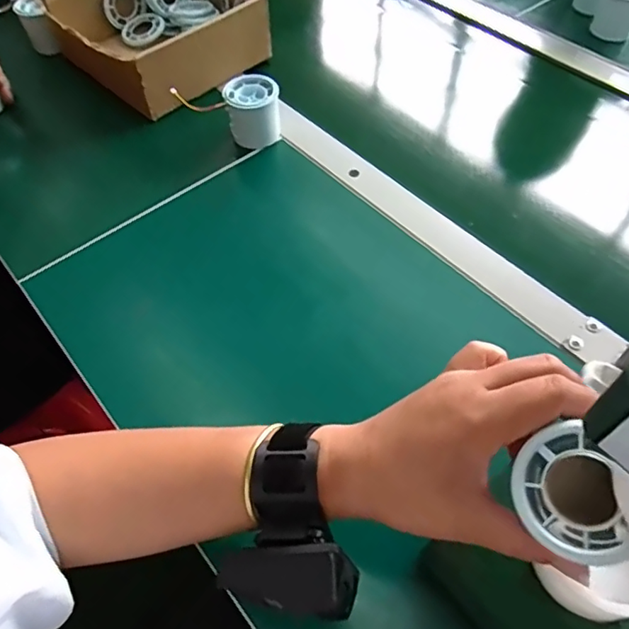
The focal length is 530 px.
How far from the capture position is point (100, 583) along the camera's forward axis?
367mm

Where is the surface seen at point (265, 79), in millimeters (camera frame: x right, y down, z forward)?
(-51, -245, 555)

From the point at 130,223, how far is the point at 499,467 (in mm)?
402

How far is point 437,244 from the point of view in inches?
21.07

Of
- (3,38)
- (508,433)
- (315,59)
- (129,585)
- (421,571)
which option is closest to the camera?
(508,433)

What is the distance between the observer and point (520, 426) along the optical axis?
23.7cm

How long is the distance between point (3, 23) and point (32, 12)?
4.6cm

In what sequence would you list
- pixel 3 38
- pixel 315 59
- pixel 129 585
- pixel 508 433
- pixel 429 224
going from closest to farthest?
pixel 508 433, pixel 129 585, pixel 429 224, pixel 3 38, pixel 315 59

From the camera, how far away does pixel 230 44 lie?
62.0cm

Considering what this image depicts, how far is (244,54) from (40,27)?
27.7cm

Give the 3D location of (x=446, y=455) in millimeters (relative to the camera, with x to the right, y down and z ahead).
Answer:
(59, 63, 239)

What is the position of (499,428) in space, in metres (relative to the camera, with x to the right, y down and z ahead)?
(0.082, 0.051, 0.237)

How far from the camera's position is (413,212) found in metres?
0.541

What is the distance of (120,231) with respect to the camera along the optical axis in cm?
50.5

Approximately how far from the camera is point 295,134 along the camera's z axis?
22.26 inches

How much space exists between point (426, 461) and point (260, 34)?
58.3cm

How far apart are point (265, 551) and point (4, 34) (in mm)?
708

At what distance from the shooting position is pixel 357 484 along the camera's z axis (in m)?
0.260

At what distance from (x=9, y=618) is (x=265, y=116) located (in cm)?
47.2

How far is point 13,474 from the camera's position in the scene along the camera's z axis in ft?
0.923

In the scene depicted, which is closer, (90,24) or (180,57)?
(180,57)

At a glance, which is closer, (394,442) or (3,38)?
(394,442)
